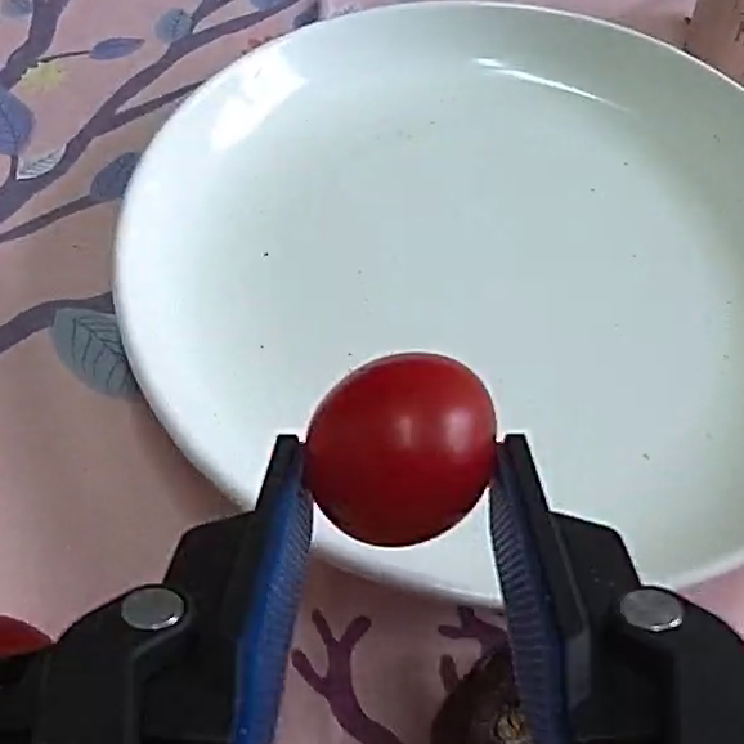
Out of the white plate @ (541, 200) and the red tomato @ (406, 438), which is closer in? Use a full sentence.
Of the white plate @ (541, 200) and the red tomato @ (406, 438), the camera is closer to the red tomato.
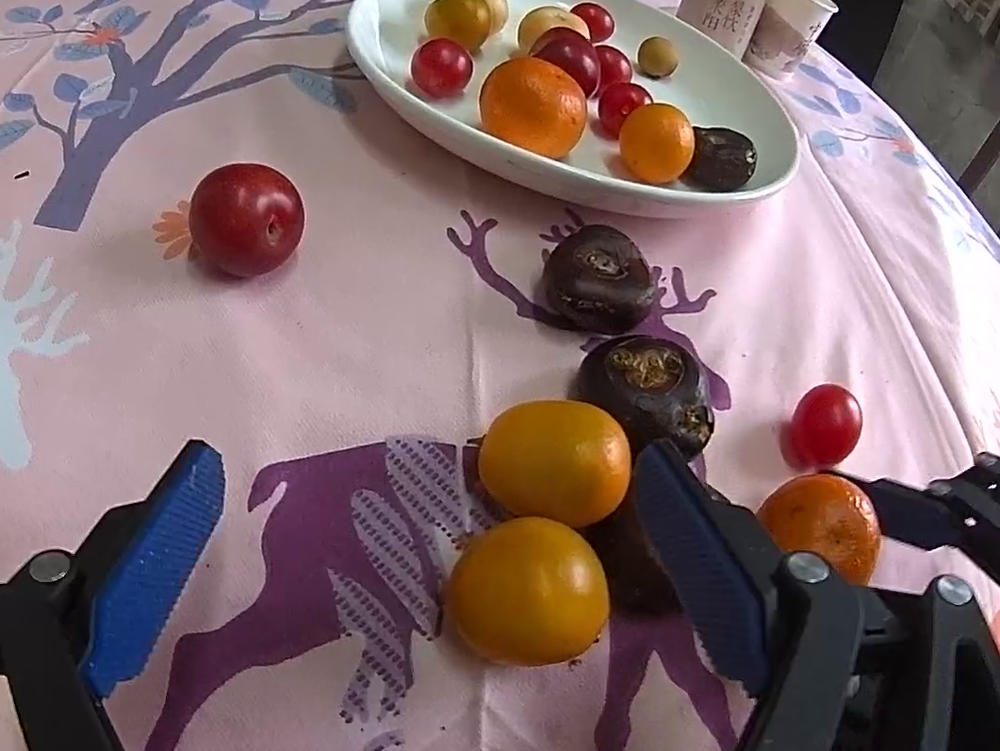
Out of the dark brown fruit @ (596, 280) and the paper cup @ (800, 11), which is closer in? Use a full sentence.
Of the dark brown fruit @ (596, 280) and the paper cup @ (800, 11), the camera is closer to the dark brown fruit.
